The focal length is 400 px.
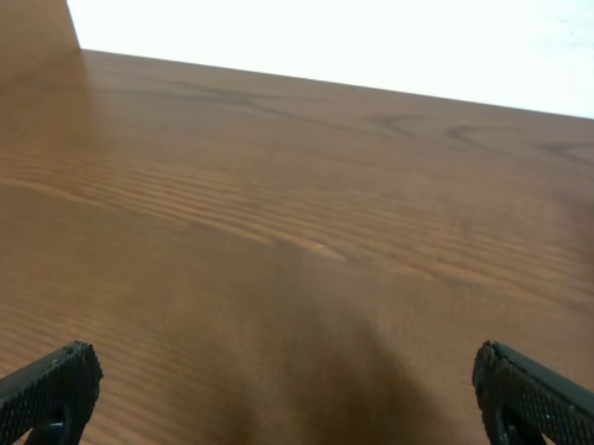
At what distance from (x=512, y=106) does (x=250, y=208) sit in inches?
16.17

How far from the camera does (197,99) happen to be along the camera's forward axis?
534mm

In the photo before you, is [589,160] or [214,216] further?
[589,160]

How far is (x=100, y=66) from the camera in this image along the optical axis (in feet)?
2.006

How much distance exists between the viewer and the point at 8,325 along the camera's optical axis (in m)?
0.264

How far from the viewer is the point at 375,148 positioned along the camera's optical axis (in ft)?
1.502

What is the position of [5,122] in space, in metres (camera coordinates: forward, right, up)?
(0.471, -0.355, 0.121)

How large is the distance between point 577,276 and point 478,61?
326 mm

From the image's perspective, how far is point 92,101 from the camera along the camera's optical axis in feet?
1.702

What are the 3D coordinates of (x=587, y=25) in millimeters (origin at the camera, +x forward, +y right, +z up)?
(476, 336, 229)

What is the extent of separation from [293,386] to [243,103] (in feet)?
1.291

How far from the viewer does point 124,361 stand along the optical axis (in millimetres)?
250

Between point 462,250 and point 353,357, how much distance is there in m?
0.144

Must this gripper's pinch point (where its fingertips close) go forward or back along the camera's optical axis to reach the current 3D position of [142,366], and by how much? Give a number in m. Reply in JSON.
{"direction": "forward", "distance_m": 0.153}

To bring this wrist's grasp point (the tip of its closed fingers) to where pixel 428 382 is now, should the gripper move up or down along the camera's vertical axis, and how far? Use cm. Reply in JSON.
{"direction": "down", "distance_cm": 6.5}

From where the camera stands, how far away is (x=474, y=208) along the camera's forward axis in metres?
0.384

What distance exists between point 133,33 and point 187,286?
0.514 meters

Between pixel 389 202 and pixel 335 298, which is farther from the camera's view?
pixel 389 202

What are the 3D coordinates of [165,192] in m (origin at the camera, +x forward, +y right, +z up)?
(0.380, -0.126, 0.029)

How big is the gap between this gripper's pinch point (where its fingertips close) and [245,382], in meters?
0.165

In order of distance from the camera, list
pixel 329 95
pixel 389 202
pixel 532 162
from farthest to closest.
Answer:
1. pixel 329 95
2. pixel 532 162
3. pixel 389 202

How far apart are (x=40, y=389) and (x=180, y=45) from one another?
25.39 inches

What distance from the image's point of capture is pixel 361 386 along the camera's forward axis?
9.73 inches

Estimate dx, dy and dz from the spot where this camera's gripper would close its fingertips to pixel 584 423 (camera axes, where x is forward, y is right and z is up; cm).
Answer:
(-3.2, 4.9, 0.3)

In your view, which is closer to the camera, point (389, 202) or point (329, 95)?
point (389, 202)

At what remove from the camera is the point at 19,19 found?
551mm

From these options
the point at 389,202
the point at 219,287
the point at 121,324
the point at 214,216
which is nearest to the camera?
the point at 121,324
